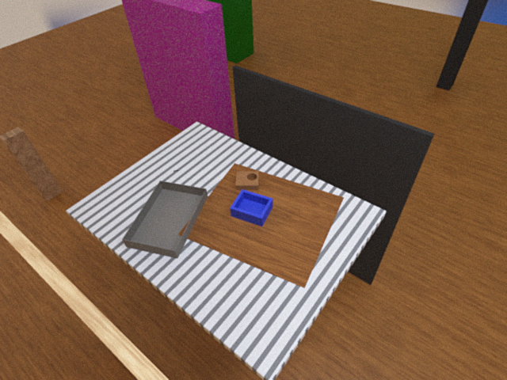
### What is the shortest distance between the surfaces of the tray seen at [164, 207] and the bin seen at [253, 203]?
10 cm

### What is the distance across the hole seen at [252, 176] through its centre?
3 cm

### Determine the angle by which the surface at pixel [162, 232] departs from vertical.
90 degrees

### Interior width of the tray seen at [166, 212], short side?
16 cm

